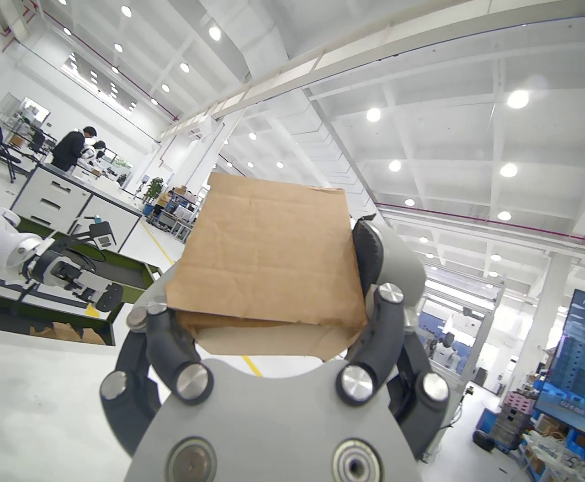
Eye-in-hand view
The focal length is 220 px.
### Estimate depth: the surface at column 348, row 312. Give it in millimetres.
Maybe 84mm.

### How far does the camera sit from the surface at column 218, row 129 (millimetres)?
6198mm.

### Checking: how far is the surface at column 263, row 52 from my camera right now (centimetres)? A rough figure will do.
Its depth is about 418cm.

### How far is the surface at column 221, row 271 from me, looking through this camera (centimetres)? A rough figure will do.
9cm.

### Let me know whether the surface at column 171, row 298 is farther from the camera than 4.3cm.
Yes

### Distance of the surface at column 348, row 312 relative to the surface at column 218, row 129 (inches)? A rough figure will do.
It comes to 277in.

